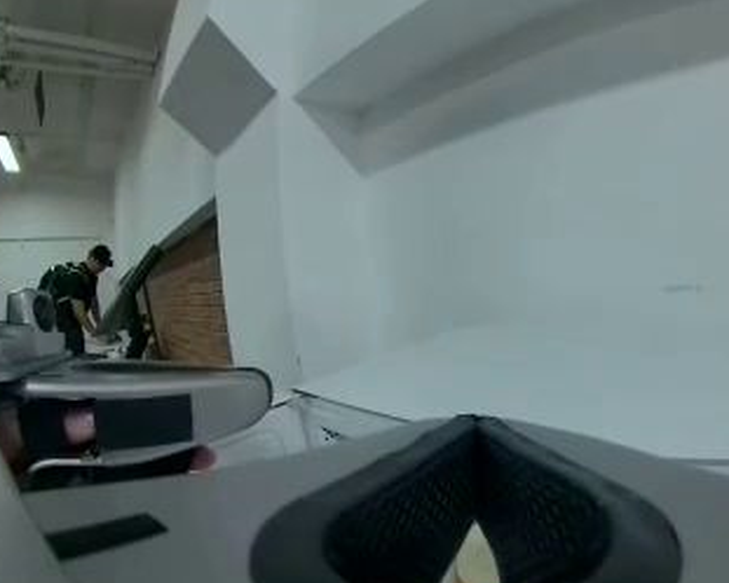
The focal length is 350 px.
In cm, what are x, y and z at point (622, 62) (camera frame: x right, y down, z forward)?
(33.0, -31.4, 32.8)

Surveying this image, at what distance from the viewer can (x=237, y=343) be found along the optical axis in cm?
93.5

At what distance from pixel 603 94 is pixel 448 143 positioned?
284 mm

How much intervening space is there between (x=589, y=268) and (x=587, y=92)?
0.259 m

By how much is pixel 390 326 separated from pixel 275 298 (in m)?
0.238

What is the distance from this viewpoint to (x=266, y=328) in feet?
2.548

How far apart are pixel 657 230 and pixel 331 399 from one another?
0.425 m

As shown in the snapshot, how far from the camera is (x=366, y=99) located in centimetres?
71.6

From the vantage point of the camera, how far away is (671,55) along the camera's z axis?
273mm

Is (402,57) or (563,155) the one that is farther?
(402,57)

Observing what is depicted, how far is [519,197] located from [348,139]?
16.65 inches

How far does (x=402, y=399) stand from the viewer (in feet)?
0.878

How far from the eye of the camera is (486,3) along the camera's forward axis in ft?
1.272

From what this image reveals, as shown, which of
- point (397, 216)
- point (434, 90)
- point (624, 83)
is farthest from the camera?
point (397, 216)

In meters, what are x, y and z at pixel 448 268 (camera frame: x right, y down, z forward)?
(0.148, -0.040, 0.621)

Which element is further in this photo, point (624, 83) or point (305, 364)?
point (305, 364)

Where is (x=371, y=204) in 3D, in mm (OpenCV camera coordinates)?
(11, -186, 765)

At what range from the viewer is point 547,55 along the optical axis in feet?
1.350

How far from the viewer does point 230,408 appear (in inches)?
6.90

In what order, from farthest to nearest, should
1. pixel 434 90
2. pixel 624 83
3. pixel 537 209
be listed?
pixel 434 90 > pixel 537 209 > pixel 624 83

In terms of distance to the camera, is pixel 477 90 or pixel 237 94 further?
pixel 237 94

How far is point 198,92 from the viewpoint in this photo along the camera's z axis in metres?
0.769

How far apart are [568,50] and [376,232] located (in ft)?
1.684
